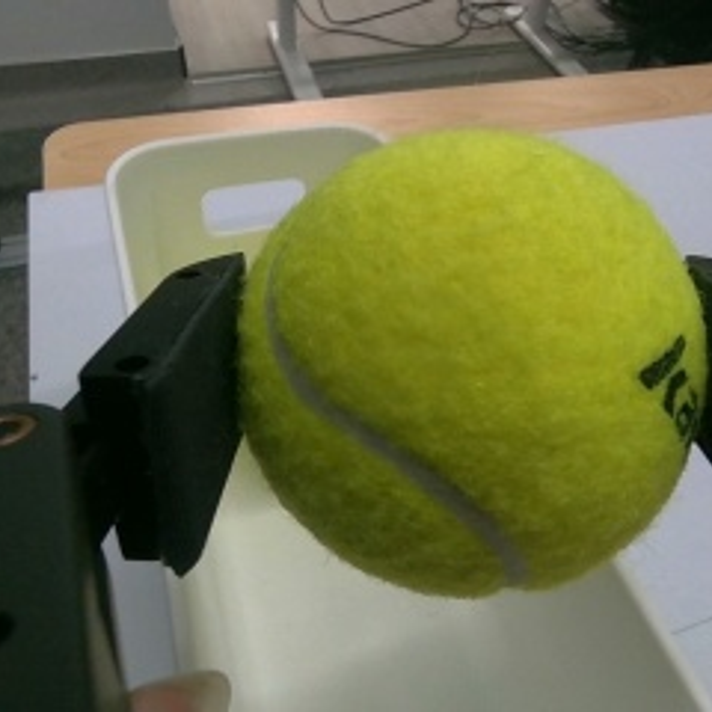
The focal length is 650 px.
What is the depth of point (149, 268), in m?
0.239
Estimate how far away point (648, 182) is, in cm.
40.4
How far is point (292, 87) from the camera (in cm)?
166.3
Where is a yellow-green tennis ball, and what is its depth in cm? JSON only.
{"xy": [470, 333], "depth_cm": 6.0}
